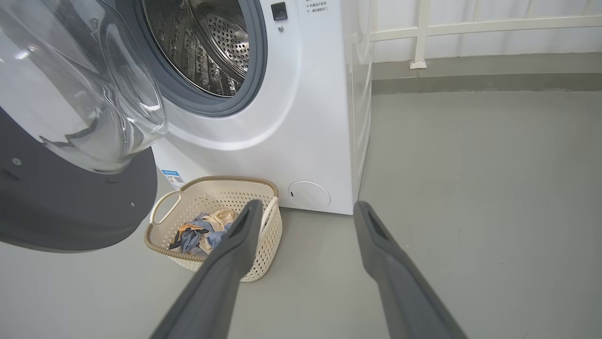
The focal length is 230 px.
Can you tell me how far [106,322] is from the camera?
0.494m

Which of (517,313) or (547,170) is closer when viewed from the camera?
(517,313)

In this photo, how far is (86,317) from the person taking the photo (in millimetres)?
511

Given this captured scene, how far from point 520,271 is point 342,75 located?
485 mm

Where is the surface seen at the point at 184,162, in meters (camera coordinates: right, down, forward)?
(-0.313, -0.011, 0.636)

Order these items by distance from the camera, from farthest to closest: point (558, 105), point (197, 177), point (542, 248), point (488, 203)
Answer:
point (558, 105) → point (197, 177) → point (488, 203) → point (542, 248)

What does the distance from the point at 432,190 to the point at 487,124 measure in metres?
0.394

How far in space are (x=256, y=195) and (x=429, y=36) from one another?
3.574 ft

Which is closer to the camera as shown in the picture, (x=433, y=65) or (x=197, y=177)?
(x=197, y=177)

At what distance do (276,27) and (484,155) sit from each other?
2.214 feet

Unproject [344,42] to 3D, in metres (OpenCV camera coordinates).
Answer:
(0.063, -0.174, 0.329)

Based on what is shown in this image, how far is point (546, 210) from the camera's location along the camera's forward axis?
1.638 ft

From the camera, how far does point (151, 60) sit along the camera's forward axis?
1.602 ft

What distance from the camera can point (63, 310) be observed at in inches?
21.08

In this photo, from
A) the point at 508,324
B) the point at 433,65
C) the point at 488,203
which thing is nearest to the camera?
the point at 508,324

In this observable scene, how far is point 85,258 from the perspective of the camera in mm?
648

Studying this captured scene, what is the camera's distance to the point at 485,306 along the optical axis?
1.280 ft

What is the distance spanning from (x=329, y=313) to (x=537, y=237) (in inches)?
17.72

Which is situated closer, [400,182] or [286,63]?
[286,63]

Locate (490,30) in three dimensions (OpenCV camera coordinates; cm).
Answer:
(75.1, -53.3, 89.7)

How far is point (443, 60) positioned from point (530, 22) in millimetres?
320

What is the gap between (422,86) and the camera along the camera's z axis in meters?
1.023

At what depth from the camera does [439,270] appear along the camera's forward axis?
1.481 feet
